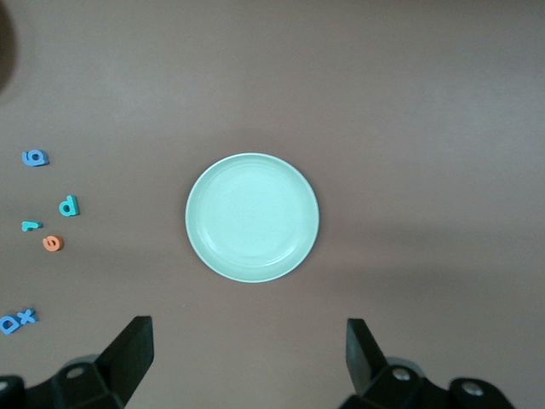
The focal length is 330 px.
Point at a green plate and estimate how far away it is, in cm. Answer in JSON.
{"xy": [252, 216], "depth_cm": 51.6}
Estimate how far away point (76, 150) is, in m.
0.506
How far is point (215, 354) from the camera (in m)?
0.562
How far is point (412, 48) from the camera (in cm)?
47.3
